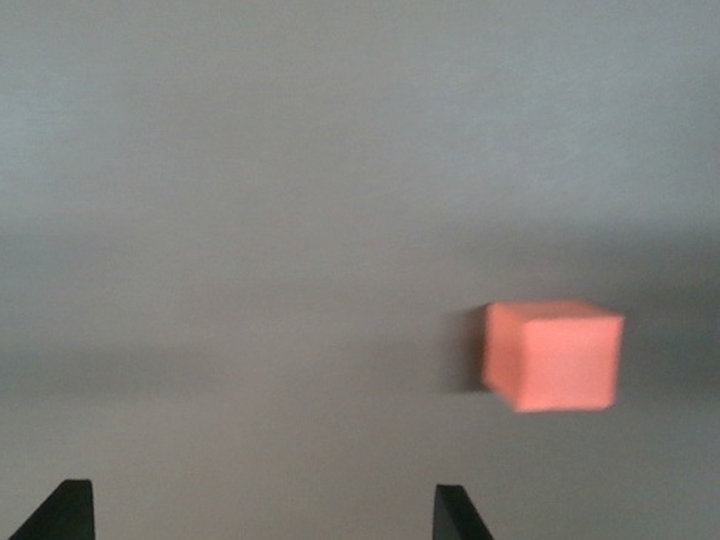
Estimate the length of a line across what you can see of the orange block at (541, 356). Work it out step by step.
True size ≈ 8.4 cm
Edge pixels: (485, 356), (618, 356)
Size in the image = 618 - 485 = 133 px
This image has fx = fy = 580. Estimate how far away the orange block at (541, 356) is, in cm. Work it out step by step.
Depth = focal length × true size / size in the image = 580 × 8.4 / 133 = 36.6 cm
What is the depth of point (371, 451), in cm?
43.0
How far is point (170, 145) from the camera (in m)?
0.383
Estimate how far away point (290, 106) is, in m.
0.380
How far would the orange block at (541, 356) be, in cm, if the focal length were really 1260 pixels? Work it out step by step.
Depth = focal length × true size / size in the image = 1260 × 8.4 / 133 = 79.6 cm
